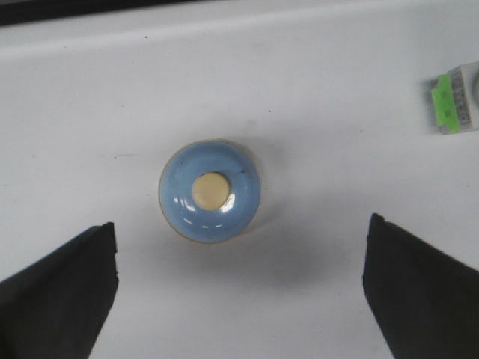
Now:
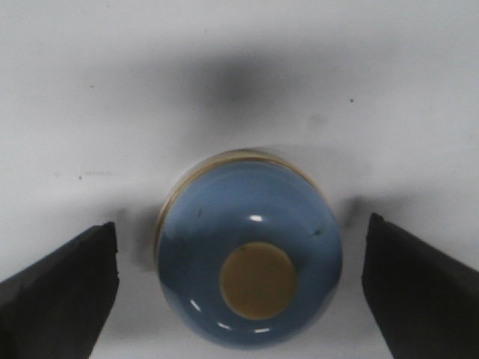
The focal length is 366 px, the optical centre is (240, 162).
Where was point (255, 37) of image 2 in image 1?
[214, 78]
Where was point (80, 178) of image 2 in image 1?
[115, 158]
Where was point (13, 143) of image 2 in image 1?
[78, 139]
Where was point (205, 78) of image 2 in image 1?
[186, 100]
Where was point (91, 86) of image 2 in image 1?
[122, 106]
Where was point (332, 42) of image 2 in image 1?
[258, 79]
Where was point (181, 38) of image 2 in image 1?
[172, 79]
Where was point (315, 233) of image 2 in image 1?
[241, 171]
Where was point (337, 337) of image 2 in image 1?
[270, 252]
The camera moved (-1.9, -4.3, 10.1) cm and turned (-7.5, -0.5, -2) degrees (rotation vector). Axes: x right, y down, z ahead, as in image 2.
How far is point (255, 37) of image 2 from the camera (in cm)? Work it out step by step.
Same point in image 1: (214, 78)
Lens distortion: small
Without the rotation = (214, 78) rotated by (7.5, 0.5, 2) degrees = (220, 25)
Shift in x = 220 - 255 = -35 px
Pixels from centre = 220 - 240 = -20 px
Depth = (focal length × move right - pixels from centre × move ahead) / shift = (366 × (-1.9) - (-20) × 10.1) / (-35) = (-695.4 - (-202)) / (-35) = -493.4 / (-35) = 14.1 cm
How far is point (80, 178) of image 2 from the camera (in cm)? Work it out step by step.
Same point in image 1: (115, 158)
Lens distortion: small
Without the rotation = (115, 158) rotated by (7.5, 0.5, 2) degrees = (118, 105)
Shift in y = 105 - 178 = -73 px
Pixels from centre = 105 - 162 = -57 px
Depth = (focal length × move down - pixels from centre × move ahead) / shift = (366 × (-4.3) - (-57) × 10.1) / (-73) = (-1573.8 - (-575.7)) / (-73) = -998.1 / (-73) = 13.7 cm
